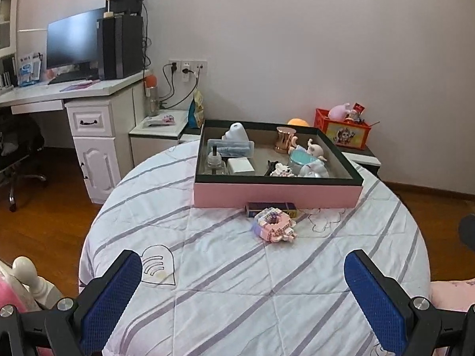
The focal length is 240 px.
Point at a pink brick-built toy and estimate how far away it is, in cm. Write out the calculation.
Position in the image: (274, 224)
Endpoints: (252, 226), (293, 223)
Span in the image = sqrt((293 - 252)^2 + (226 - 223)^2) = 41 px
Physical span ≈ 5.9 cm
Depth = focal length * physical span / span in the image = 240 * 5.9 / 41 = 34.5 cm
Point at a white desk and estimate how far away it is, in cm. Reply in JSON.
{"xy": [88, 95], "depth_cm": 97.5}
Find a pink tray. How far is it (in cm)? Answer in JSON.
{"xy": [277, 195], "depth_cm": 37.6}
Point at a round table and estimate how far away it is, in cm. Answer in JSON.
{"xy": [247, 297], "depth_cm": 24.9}
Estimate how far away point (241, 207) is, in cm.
38.3
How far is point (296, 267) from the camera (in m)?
0.293
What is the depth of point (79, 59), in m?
1.201
